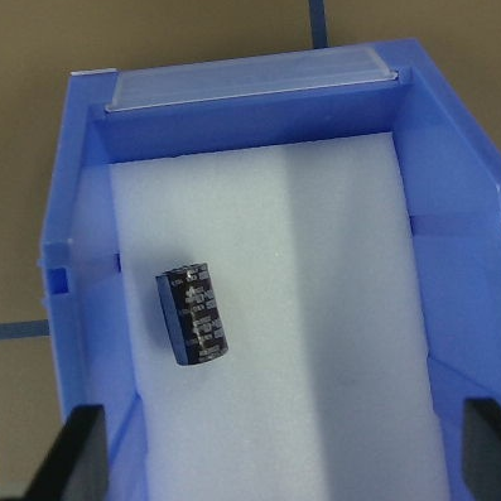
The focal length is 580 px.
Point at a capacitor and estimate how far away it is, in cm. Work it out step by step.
Position in the image: (198, 340)
Opposite edges: (180, 268), (203, 361)
Apparent size = sqrt((203 - 180)**2 + (361 - 268)**2) = 96 px
Actual size ~ 5.5 cm
Distance = focal length * actual size / apparent size = 580 * 5.5 / 96 = 33.2 cm
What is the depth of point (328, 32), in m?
0.388
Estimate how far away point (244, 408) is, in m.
0.367
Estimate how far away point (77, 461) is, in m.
0.119
